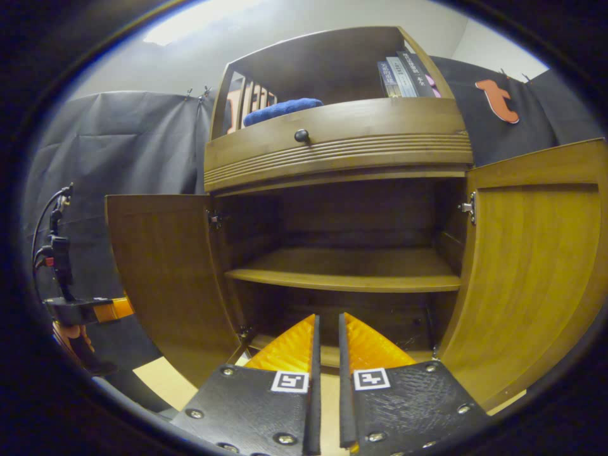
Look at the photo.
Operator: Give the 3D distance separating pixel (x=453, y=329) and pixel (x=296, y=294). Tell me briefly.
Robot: The distance is about 604 mm.
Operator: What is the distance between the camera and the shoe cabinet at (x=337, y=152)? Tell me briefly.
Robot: Somewhere near 295 mm.
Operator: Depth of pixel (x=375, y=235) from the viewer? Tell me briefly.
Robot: 603 mm from the camera.
